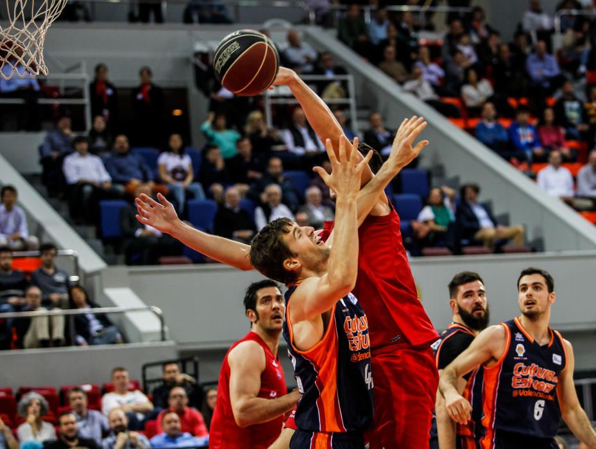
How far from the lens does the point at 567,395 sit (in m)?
5.93

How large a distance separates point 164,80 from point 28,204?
4.72 m

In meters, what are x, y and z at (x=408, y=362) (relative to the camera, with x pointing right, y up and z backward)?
(0.50, -0.62, -4.73)

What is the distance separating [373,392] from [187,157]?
31.5ft

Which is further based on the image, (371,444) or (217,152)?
(217,152)

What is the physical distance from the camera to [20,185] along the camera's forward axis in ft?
44.5

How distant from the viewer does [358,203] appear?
4.55 m

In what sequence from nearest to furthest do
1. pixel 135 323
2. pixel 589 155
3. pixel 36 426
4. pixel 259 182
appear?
pixel 36 426, pixel 135 323, pixel 259 182, pixel 589 155

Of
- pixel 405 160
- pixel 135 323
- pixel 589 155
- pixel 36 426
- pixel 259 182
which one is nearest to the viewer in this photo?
pixel 405 160

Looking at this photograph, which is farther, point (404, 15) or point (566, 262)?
point (404, 15)

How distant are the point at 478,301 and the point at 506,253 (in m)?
7.33

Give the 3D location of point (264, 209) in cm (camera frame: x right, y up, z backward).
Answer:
(-41, 19, -1302)

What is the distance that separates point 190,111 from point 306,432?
13.3m

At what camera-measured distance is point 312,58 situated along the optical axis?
1703cm

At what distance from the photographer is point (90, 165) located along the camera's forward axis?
13.3m

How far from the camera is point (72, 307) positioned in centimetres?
1115

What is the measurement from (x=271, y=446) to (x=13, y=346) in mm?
6404

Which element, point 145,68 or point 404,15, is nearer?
point 145,68

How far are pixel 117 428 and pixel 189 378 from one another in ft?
4.43

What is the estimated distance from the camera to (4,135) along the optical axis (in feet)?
48.6

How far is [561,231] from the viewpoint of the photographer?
14000mm

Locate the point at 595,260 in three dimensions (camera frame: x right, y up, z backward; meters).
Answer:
(3.70, -0.44, -13.07)

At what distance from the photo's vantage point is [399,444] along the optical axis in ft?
15.4
